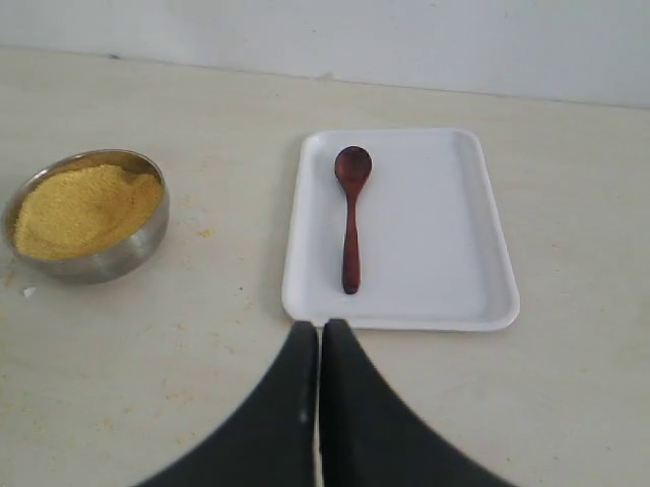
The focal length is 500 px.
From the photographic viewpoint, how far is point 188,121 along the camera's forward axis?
2.063 feet

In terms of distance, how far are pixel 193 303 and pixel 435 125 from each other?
34.5 cm

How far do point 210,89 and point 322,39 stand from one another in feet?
0.543

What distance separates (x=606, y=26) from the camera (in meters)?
0.533

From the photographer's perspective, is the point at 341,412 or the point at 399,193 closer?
the point at 341,412

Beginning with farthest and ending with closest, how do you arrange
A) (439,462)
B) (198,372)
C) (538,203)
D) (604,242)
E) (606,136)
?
1. (606,136)
2. (538,203)
3. (604,242)
4. (198,372)
5. (439,462)

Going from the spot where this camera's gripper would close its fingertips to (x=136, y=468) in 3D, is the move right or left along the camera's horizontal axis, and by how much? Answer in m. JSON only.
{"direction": "left", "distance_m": 0.129}

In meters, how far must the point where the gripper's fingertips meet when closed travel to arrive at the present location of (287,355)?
0.025

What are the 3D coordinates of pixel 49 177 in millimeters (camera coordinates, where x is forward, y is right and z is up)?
(477, -258, 42)

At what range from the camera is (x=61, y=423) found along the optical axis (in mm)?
376

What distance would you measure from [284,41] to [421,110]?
0.196 m

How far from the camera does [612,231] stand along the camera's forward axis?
468mm

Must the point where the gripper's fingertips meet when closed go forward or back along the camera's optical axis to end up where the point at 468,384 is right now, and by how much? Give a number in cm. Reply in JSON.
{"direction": "forward", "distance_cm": 25.6}

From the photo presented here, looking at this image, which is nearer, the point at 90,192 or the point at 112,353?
the point at 112,353

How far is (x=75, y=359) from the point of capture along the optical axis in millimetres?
411

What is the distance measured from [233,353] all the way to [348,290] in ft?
0.360

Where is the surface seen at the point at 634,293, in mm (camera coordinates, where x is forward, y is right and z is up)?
(422, 260, -60)

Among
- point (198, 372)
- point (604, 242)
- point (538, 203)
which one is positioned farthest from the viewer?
point (538, 203)

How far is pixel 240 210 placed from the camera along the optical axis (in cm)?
51.5

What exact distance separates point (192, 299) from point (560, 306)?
1.025ft

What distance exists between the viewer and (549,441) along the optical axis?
0.345 meters

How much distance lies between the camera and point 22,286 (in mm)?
466

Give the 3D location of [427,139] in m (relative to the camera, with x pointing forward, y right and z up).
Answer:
(0.570, 0.119, 0.094)

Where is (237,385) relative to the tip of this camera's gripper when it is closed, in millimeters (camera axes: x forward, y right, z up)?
(267, -65, -94)

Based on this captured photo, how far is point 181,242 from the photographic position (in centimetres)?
49.0

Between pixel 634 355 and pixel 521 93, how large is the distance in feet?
1.142

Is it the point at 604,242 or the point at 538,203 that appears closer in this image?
the point at 604,242
